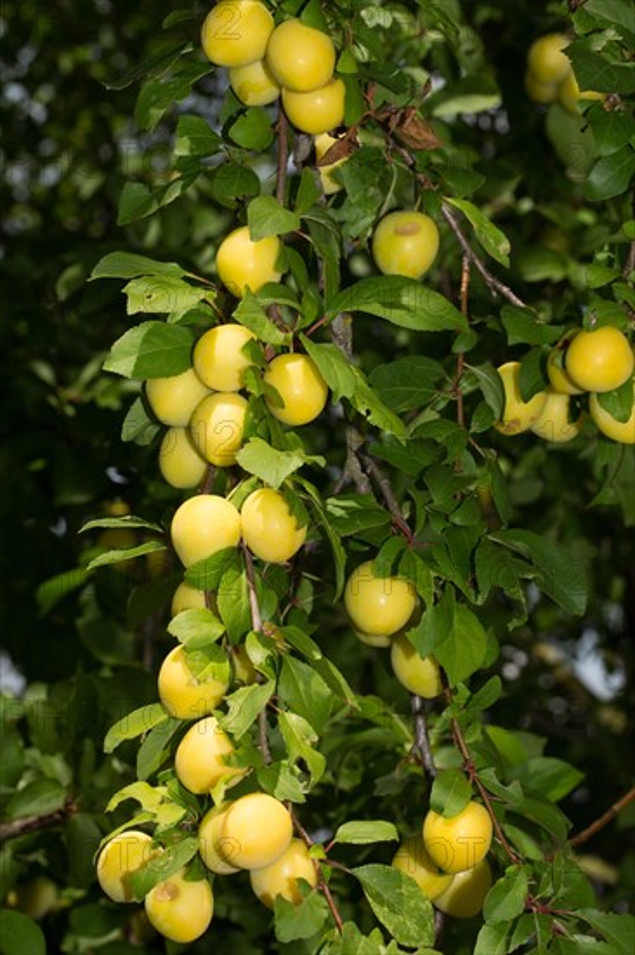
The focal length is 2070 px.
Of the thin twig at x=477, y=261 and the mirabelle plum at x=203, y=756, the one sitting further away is the thin twig.
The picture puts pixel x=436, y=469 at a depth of 84 centimetres.
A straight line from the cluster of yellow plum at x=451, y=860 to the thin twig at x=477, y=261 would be 25 centimetres long.
